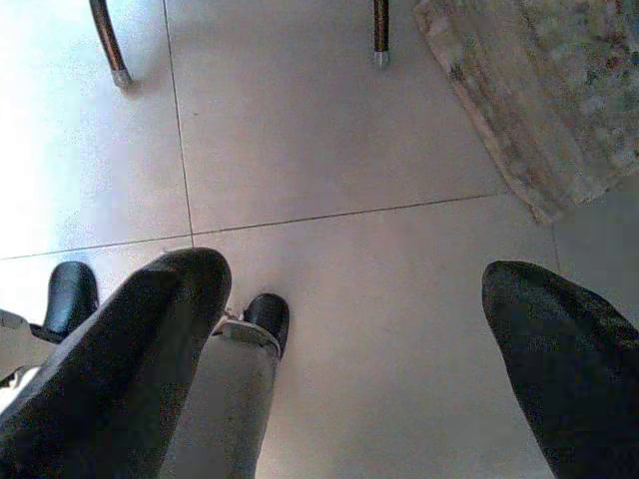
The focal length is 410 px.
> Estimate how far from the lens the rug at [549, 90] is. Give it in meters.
About 0.647 meters
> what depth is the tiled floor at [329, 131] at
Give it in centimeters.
About 62.8 centimeters
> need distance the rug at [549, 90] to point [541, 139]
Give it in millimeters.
About 79 millimeters
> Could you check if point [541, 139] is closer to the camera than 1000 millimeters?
Yes
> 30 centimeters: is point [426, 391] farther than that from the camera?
Yes
